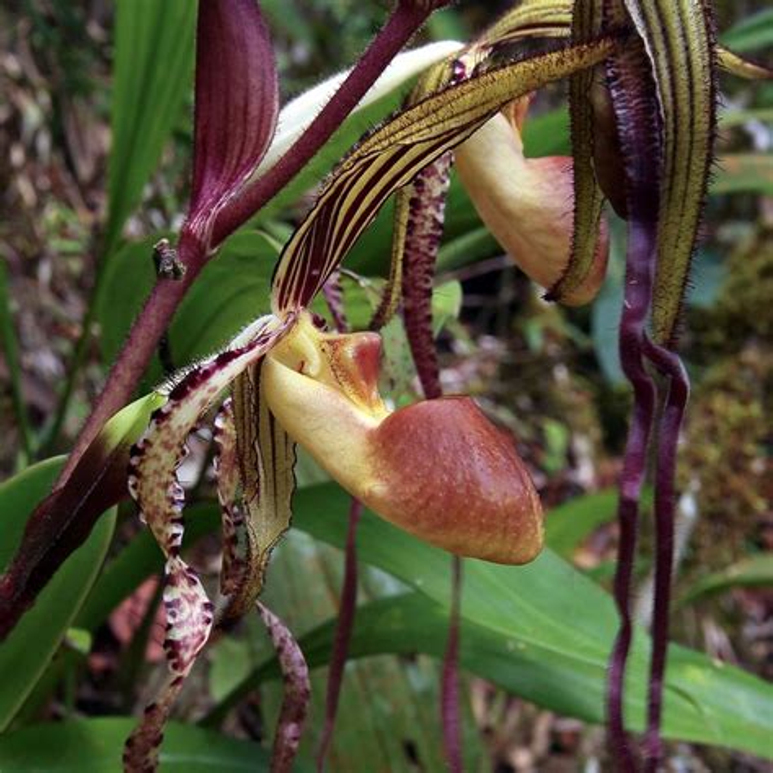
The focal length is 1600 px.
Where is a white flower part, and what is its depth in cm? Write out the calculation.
Pixel: (328, 88)
Opposite edges: (255, 172), (462, 43)
Apparent size = √((462 − 255)² + (172 − 43)²) = 244 px
Real size ≈ 4.3 cm
Distance from the camera = focal length × real size ÷ apparent size = 1600 × 4.3 ÷ 244 = 28.2 cm
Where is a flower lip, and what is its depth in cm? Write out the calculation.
Pixel: (403, 449)
Opposite edges: (269, 354), (540, 547)
Apparent size = √((540 − 269)² + (547 − 354)²) = 333 px
Real size ≈ 5.0 cm
Distance from the camera = focal length × real size ÷ apparent size = 1600 × 5.0 ÷ 333 = 24.0 cm
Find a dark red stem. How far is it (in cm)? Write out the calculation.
Pixel: (139, 348)
Opposite edges: (57, 485), (198, 243)
Apparent size = √((198 − 57)² + (485 − 243)²) = 280 px
Real size ≈ 4.4 cm
Distance from the camera = focal length × real size ÷ apparent size = 1600 × 4.4 ÷ 280 = 25.1 cm
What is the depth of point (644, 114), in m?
0.225
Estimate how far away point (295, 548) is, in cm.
38.8
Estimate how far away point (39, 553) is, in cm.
24.3
